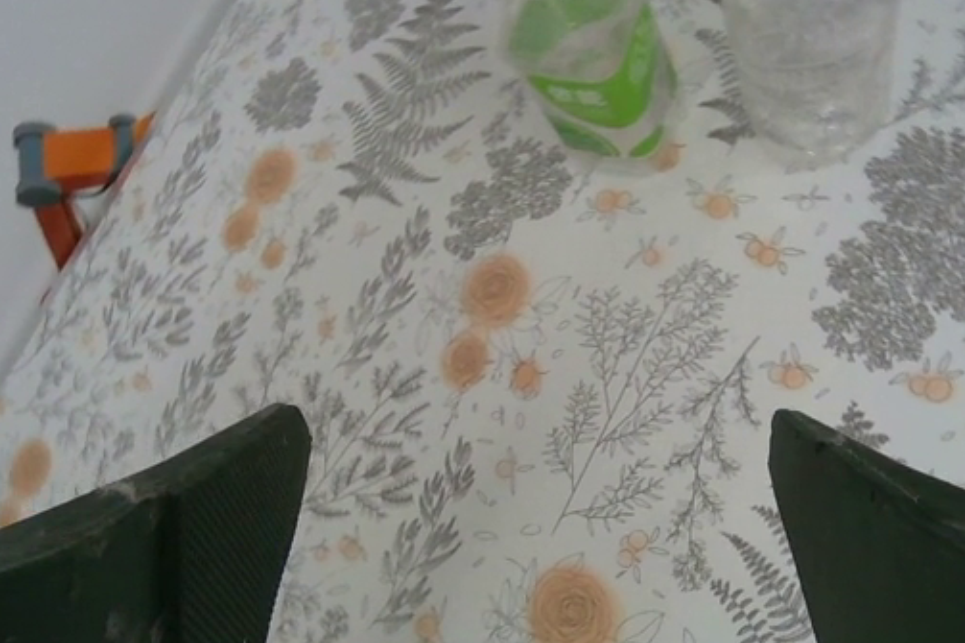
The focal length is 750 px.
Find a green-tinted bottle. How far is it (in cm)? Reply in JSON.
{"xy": [586, 54], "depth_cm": 30.7}
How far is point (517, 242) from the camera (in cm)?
42.1
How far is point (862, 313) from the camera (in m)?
0.345
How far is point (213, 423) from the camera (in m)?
0.468
